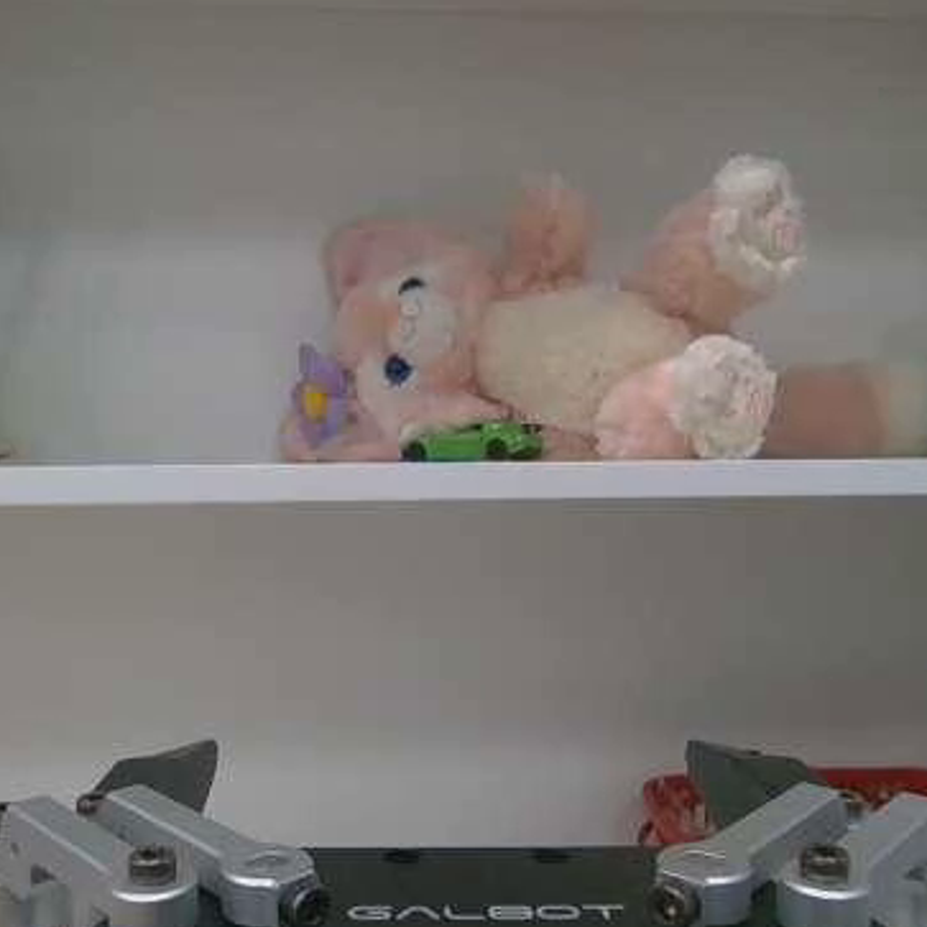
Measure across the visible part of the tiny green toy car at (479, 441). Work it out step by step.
Physical size ≈ 7.4 cm
Endpoints: (412, 441), (542, 441)
Apparent size = 542 - 412 = 130 px
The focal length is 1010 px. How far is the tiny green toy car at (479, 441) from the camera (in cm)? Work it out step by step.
Distance from the camera = focal length · physical size / apparent size = 1010 · 7.4 / 130 = 57.5 cm
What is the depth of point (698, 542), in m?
0.74
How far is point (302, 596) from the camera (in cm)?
72.5
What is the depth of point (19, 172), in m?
0.69
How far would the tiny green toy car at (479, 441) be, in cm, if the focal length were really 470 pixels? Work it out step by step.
Distance from the camera = focal length · physical size / apparent size = 470 · 7.4 / 130 = 26.8 cm
